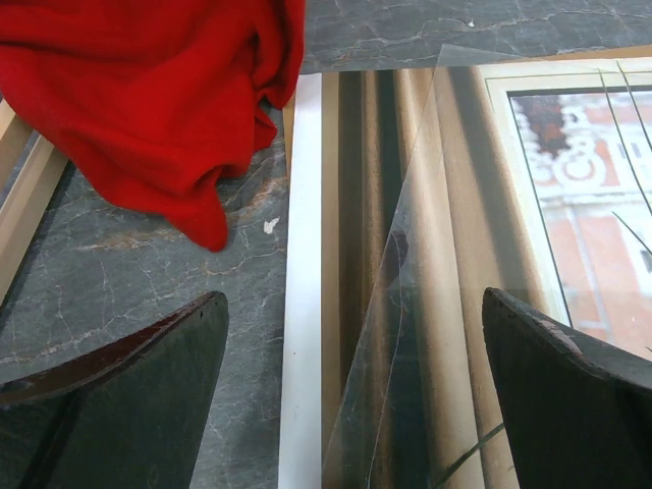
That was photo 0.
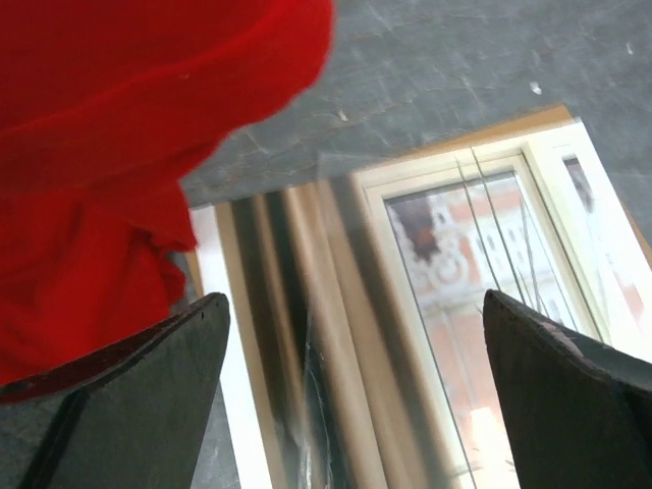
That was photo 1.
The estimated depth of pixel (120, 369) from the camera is 8.6 cm.
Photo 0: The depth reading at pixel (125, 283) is 22.7 cm.
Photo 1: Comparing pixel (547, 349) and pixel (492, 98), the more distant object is pixel (492, 98).
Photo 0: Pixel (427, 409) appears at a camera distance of 18.2 cm.
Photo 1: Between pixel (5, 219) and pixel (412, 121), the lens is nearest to pixel (5, 219).
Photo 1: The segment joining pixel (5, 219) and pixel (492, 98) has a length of 33.0 cm.
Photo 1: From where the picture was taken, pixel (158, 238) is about 26.6 cm away.
